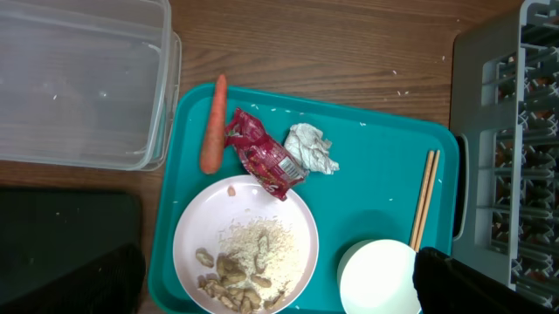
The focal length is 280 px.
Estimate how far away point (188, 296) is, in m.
0.37
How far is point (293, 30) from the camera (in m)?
0.41
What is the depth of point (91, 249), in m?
0.35
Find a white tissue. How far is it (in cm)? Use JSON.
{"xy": [306, 145], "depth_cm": 36.4}
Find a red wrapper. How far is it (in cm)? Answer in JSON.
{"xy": [268, 161], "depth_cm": 37.5}
